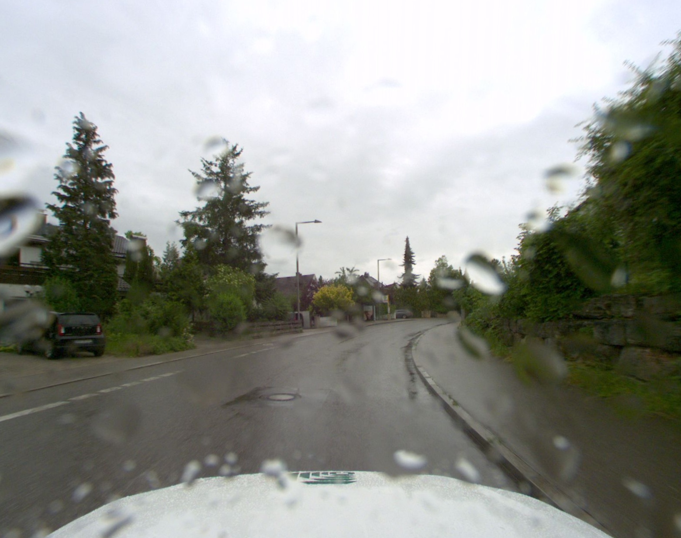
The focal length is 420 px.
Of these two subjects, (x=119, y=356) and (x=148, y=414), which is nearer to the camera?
(x=148, y=414)

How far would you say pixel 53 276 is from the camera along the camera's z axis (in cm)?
1888

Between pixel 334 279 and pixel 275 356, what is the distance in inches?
1704

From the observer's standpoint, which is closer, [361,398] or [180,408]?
[180,408]

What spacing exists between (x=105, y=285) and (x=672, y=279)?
20.4 m

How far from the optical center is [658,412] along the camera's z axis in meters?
5.46

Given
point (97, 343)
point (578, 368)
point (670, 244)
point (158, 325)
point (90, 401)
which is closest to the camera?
point (670, 244)

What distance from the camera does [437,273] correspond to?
78887 mm

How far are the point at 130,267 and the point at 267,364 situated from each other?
1867 cm

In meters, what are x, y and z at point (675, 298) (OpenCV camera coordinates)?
(4.49, 0.43, 6.02)

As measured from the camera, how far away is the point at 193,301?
1000 inches

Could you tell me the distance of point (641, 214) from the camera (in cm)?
620

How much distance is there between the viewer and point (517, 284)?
40.1ft

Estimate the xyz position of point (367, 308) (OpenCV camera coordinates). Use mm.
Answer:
(3121, 4917, 52063)

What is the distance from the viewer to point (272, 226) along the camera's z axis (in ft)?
113

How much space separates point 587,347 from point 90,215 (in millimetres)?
21030

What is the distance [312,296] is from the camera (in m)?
55.1

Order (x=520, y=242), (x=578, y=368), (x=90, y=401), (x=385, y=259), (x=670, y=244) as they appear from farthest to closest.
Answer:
(x=385, y=259) > (x=520, y=242) > (x=578, y=368) > (x=90, y=401) > (x=670, y=244)

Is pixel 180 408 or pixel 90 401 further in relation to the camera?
pixel 90 401

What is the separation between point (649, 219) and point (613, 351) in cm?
249

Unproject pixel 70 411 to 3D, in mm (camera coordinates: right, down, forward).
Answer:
(-4117, 2133, 6011)

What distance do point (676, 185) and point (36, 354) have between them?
16217 millimetres

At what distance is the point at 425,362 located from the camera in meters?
11.8
